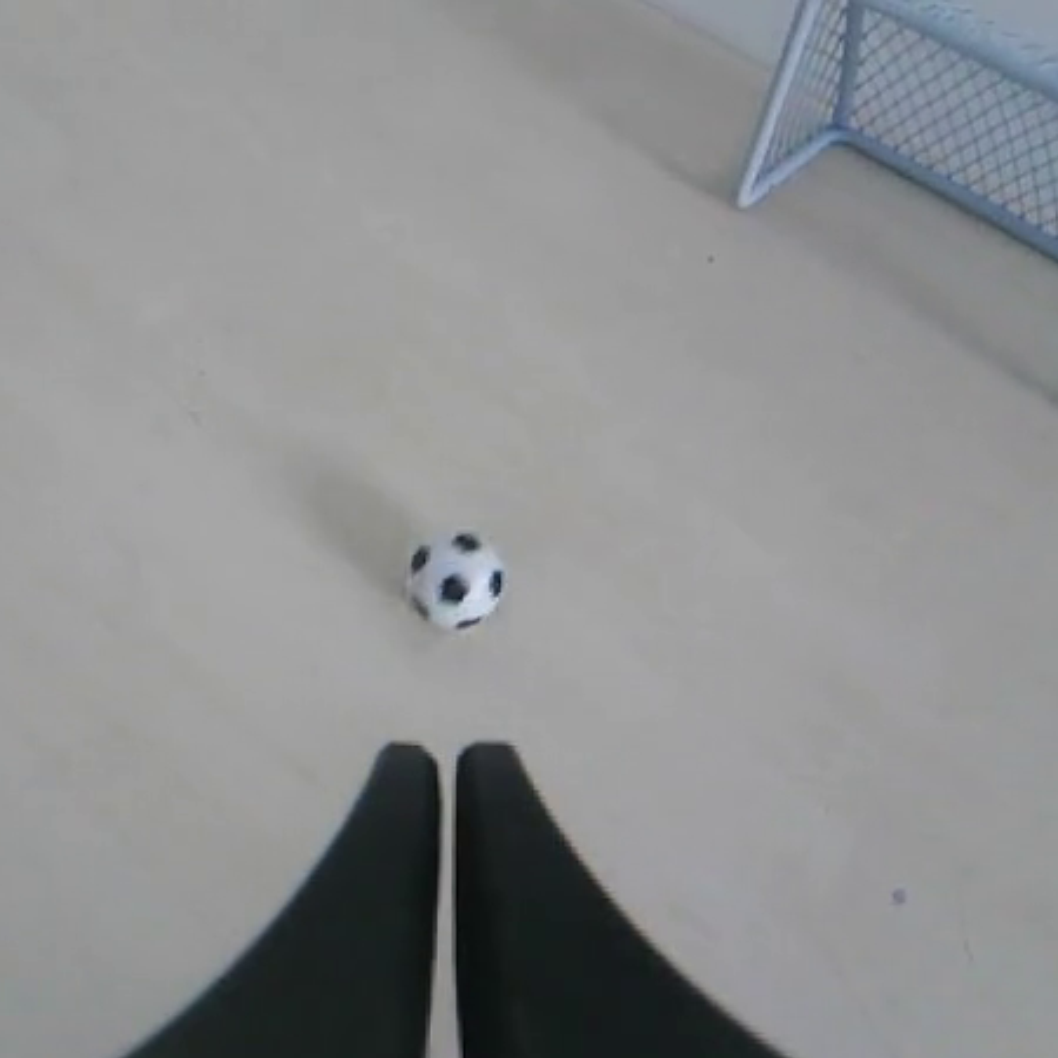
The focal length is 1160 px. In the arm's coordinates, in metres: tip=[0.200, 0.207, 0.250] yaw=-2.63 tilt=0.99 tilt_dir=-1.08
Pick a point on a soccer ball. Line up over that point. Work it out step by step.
Soccer ball: at (457, 570)
Spot straight below the gripper: below the image
Error right in the image ≈ 0.011 m
Error up in the image ≈ 0.192 m
Image right, in the arm's axes = (cos(yaw), sin(yaw)) = (cos(-2.63), sin(-2.63)) = (-0.872, -0.490)
Image up, in the arm's axes = (-sin(yaw), cos(yaw)) = (0.490, -0.872)
Move = error right × image right + error up × image up = 0.011 × (-0.872, -0.490) + 0.192 × (0.490, -0.872) = (0.084, -0.173) m
Target = tip + move = (0.200, 0.207) + (0.084, -0.173) = (0.284, 0.034) m
Length of the move = √(0.084² + (-0.173)²) = 0.192 m
Lined up to begin with (within 0.02 m)? 0.192 ≥ 0.02, so no
